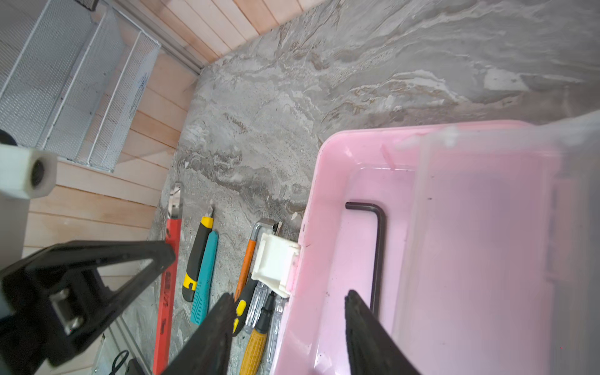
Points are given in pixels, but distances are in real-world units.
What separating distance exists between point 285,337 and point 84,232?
636mm

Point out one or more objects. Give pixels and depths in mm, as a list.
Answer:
- thin black L-shaped hex key (380, 233): 213 mm

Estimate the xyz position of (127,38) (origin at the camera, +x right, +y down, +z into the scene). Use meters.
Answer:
(-0.408, -0.355, 0.545)

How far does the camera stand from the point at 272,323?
0.262 metres

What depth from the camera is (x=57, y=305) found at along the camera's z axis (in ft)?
0.443

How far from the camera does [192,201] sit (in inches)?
19.11

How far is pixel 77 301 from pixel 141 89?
53.1 centimetres

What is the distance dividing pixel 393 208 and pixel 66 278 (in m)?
0.272

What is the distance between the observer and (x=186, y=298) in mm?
377

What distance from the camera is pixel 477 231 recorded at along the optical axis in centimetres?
17.6

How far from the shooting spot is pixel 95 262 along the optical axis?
0.482 ft

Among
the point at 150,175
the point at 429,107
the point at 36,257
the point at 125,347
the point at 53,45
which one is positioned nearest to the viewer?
the point at 36,257

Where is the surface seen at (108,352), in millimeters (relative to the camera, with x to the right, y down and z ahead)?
(-447, 402, 532)

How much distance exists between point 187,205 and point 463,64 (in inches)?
20.57

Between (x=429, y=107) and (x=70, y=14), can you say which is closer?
(x=429, y=107)

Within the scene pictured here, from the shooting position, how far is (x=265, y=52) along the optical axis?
467mm

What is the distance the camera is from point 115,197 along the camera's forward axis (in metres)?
0.592

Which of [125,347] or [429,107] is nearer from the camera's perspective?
[429,107]
